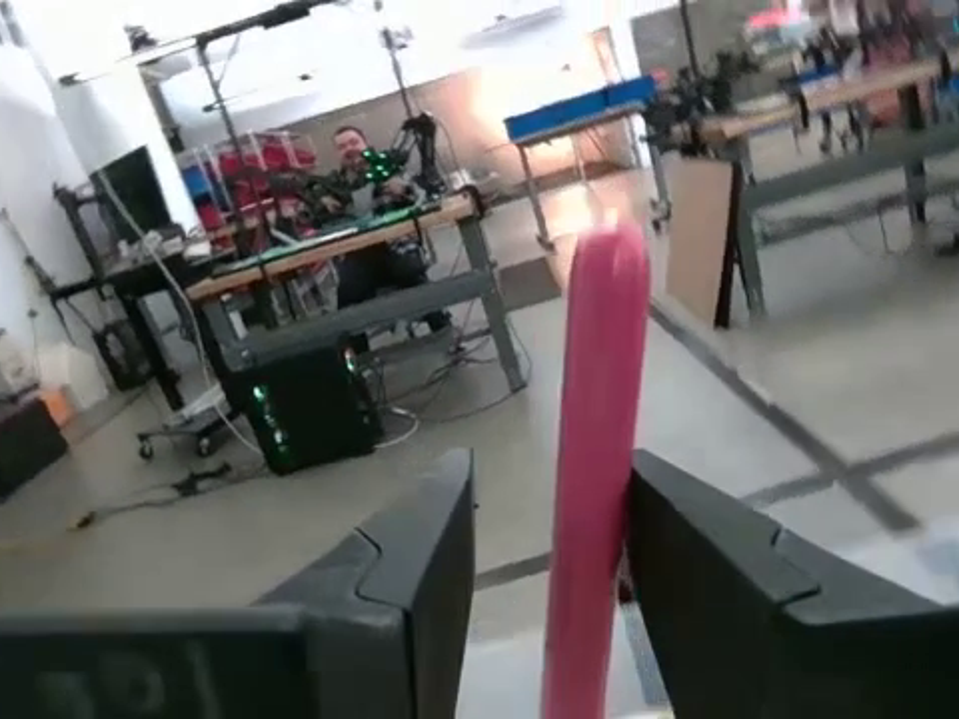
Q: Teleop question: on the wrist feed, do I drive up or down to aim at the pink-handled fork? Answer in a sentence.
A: To aim directly at the pink-handled fork, the end effector must shift, in its own camera frame, up.
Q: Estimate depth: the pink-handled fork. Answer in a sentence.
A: In camera coordinates, the pink-handled fork has a depth of 3 inches.
